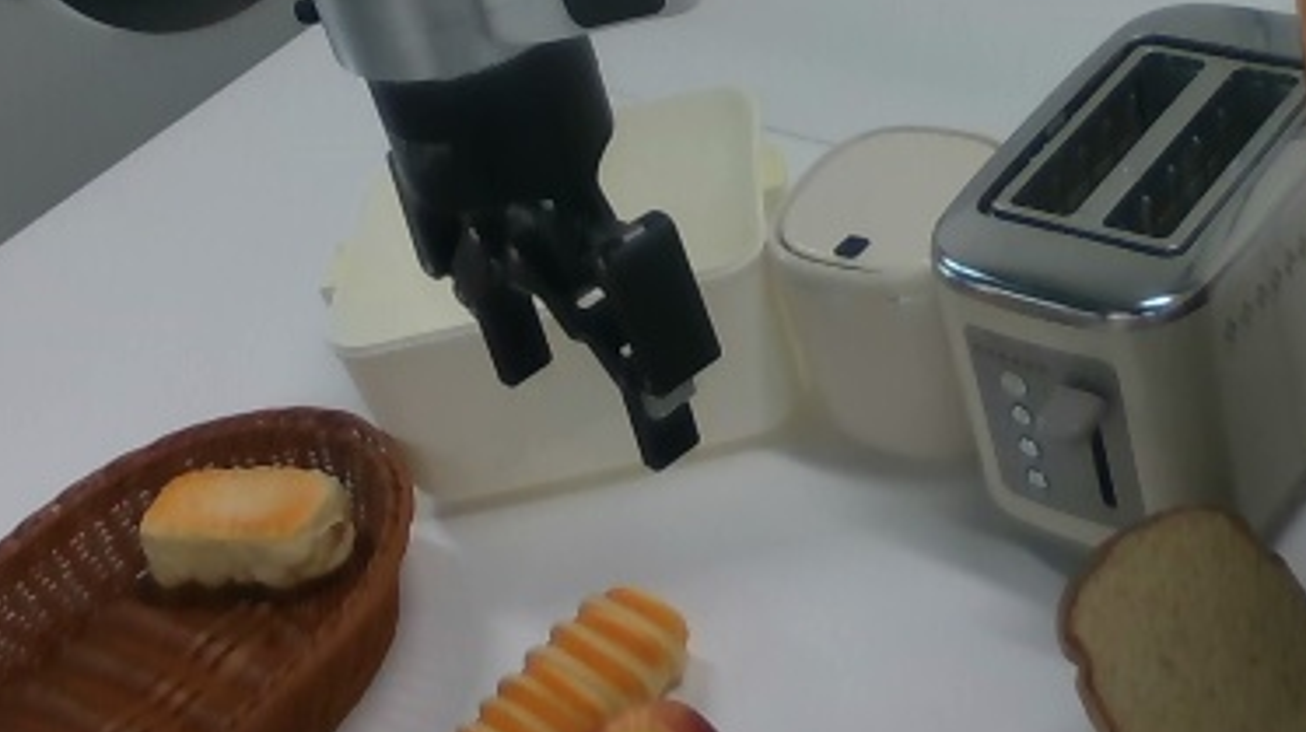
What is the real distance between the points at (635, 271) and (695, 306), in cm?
2.9
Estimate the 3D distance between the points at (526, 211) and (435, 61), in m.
0.076
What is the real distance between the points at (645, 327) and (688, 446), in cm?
6.8
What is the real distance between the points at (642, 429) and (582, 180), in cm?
9.4
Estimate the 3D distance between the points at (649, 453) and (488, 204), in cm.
11.1
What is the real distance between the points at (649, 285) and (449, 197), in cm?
7.2
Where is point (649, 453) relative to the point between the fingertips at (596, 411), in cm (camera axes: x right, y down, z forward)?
2.4, 0.9, -4.5
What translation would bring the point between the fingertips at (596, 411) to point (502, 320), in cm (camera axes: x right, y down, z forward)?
-3.7, -3.2, 1.4
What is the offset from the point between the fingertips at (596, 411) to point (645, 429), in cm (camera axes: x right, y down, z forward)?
2.3, -0.1, -5.0
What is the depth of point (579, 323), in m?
0.719
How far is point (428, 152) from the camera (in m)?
0.689
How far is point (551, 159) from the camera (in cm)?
69.5
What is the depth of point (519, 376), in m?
0.814
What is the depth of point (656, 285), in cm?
69.8
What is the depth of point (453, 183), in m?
0.693
